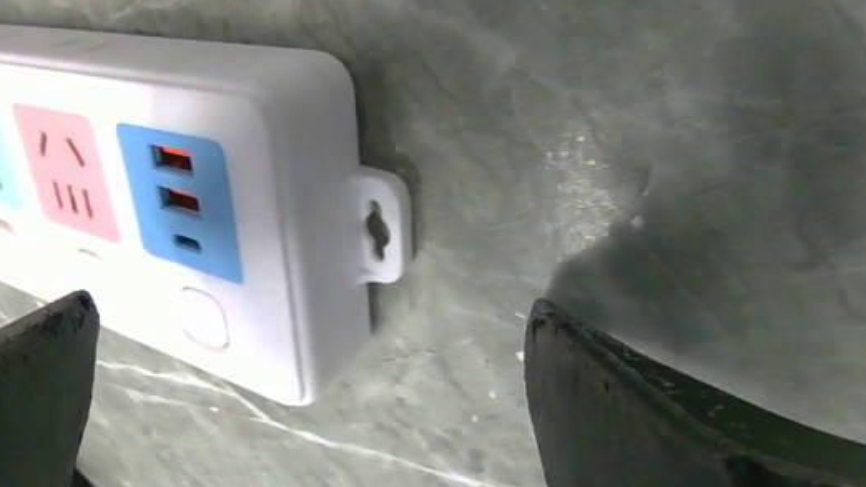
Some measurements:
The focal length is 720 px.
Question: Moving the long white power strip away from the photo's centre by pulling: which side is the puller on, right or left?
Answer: left

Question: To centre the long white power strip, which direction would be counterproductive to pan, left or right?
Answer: right

